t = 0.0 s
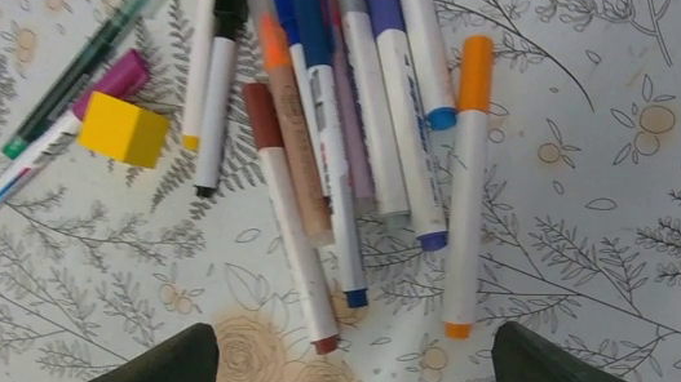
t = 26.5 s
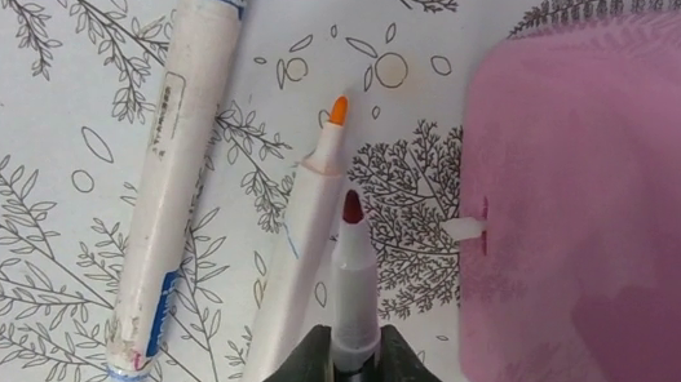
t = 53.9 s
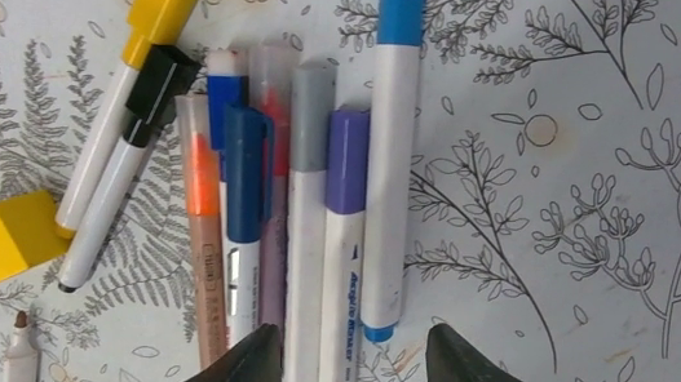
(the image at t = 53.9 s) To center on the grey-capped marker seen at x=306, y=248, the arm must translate left.
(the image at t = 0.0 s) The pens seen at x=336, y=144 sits 4 inches from the gripper's fingertips.
